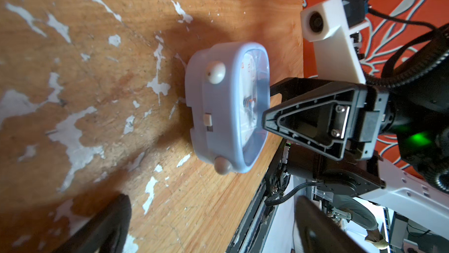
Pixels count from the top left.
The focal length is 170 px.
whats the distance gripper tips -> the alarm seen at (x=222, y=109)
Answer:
2.0 in
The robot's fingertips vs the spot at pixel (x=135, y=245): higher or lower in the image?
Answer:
higher
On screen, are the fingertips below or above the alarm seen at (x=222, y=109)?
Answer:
below
